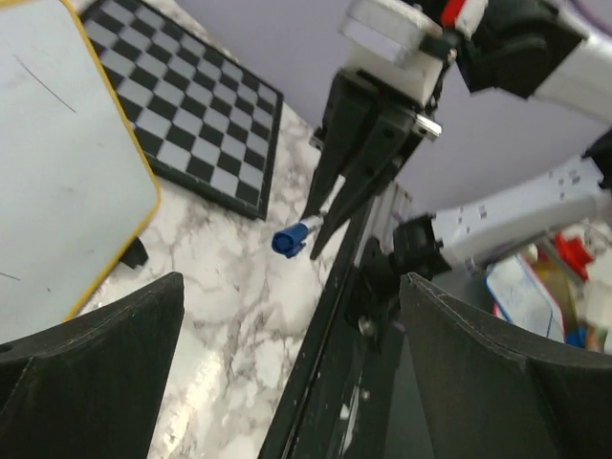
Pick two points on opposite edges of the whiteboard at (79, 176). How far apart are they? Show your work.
Physical size ≈ 23.7 cm
Edges: (79, 22), (79, 306)
Size in the image = 306 − 22 = 284 px
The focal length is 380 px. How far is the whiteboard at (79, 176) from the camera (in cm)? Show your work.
Depth = focal length × physical size / size in the image = 380 × 23.7 / 284 = 31.7 cm
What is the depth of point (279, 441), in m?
0.398
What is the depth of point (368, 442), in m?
0.457
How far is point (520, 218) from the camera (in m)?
0.444
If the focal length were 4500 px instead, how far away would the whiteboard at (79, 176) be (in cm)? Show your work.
Depth = focal length × physical size / size in the image = 4500 × 23.7 / 284 = 375.5 cm
